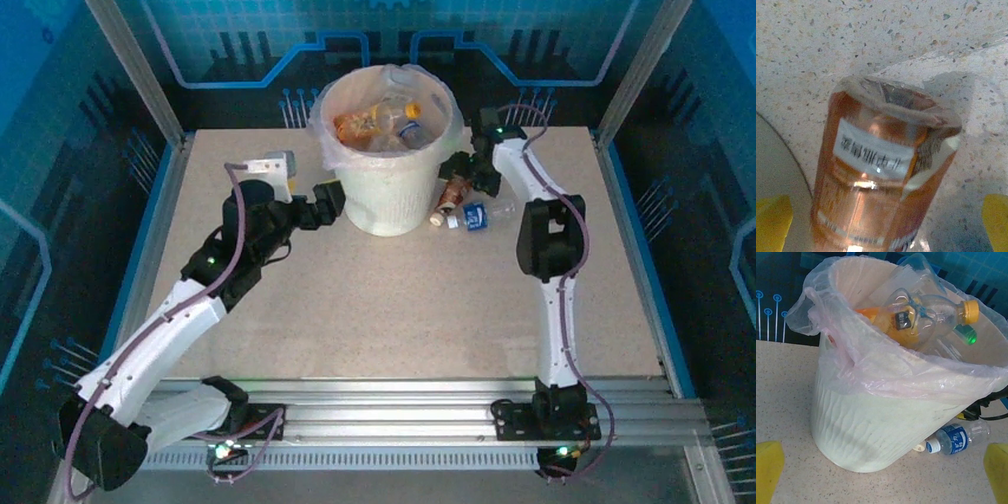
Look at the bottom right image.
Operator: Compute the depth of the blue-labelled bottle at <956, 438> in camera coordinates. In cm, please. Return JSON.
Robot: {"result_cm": 46.2}
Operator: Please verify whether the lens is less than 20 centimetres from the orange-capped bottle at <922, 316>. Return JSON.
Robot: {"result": false}
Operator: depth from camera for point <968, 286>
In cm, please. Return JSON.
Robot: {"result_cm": 57.1}
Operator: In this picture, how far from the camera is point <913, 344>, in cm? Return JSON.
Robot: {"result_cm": 26.5}
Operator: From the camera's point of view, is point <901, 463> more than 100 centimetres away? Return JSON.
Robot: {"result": false}
